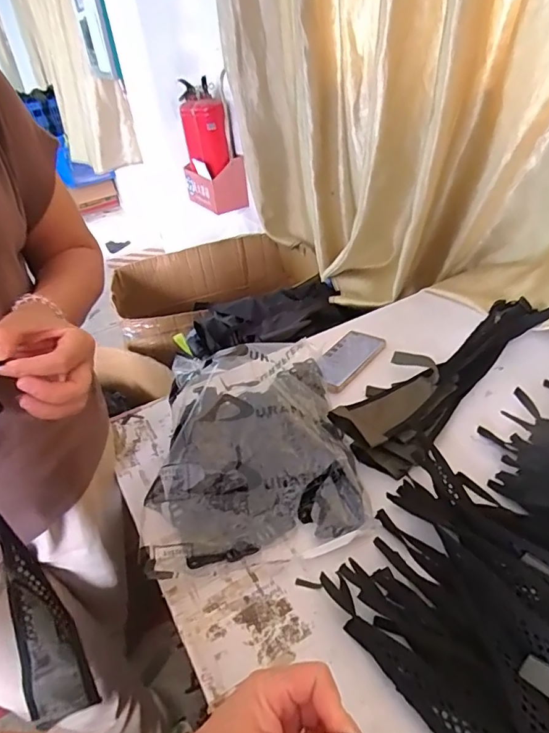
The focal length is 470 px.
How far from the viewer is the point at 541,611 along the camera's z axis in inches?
17.16

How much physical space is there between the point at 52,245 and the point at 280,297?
688 mm

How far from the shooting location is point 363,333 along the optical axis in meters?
0.882

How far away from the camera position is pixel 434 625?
429 mm

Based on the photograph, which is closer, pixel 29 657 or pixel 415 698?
pixel 415 698

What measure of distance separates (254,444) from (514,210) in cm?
73.7

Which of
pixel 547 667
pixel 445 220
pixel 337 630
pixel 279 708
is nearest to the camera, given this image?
pixel 279 708

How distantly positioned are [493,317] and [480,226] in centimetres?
26.0

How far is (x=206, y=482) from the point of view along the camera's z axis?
22.57 inches

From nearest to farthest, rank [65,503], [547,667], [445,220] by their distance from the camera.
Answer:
1. [547,667]
2. [65,503]
3. [445,220]

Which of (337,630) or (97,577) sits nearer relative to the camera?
(337,630)

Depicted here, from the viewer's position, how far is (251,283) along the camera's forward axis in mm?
1844

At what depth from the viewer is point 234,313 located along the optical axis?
3.820 feet

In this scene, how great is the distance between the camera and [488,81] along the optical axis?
2.902 ft

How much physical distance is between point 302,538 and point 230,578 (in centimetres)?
9.2

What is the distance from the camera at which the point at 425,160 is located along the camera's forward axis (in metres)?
0.928

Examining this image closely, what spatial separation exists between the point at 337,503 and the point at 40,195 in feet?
1.650

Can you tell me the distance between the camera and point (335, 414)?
62.9 cm

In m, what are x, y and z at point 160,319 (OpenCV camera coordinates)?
(-0.321, -0.132, 1.346)

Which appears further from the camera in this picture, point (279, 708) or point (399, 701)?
point (399, 701)

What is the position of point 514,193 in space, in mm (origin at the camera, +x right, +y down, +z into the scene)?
(466, -336, 920)

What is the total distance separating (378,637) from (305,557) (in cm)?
11.2

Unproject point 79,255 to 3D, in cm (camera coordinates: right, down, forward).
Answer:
(-24.0, -13.6, 58.6)
